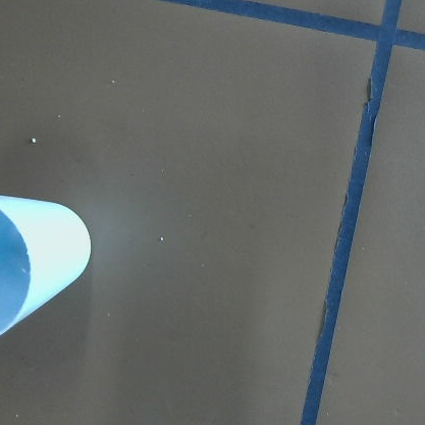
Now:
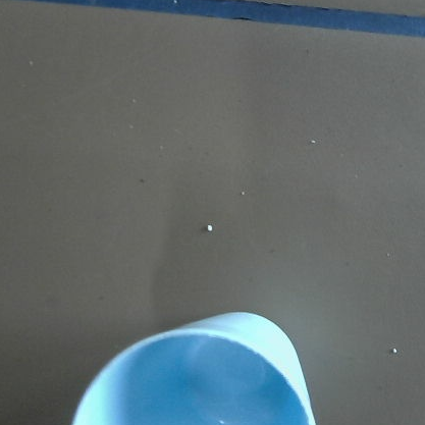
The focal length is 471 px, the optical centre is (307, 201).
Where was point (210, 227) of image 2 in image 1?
[34, 140]
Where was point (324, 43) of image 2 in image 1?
[125, 7]
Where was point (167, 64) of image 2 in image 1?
[8, 14]
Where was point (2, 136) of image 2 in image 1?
out of view
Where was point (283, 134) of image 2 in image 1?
[91, 74]
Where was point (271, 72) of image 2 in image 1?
[85, 26]
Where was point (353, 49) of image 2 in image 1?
[146, 13]
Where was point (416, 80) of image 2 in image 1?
[192, 41]
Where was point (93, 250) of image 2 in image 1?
out of view
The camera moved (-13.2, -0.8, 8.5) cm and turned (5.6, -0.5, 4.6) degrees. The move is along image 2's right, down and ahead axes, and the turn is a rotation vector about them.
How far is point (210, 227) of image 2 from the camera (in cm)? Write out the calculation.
Match in image 1: (34, 140)
Lens distortion: small
With the camera's turn undone = (34, 140) rotated by (-5.6, 0.5, -4.6) degrees = (39, 208)
Parallax in x = 39 - 210 = -171 px
Pixels from centre = 39 - 307 = -268 px
Depth = (focal length * move right - pixels from centre * move ahead) / parallax = (471 * (-13.2) - (-268) * 8.5) / (-171) = (-6217.2 - (-2278)) / (-171) = -3939.2 / (-171) = 23.0 cm
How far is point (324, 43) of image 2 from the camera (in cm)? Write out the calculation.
Match in image 1: (125, 7)
Lens distortion: small
With the camera's turn undone = (125, 7) rotated by (-5.6, 0.5, -4.6) degrees = (123, 74)
Parallax in x = 123 - 324 = -201 px
Pixels from centre = 123 - 307 = -184 px
Depth = (focal length * move right - pixels from centre * move ahead) / parallax = (471 * (-13.2) - (-184) * 8.5) / (-201) = (-6217.2 - (-1564)) / (-201) = -4653.2 / (-201) = 23.2 cm
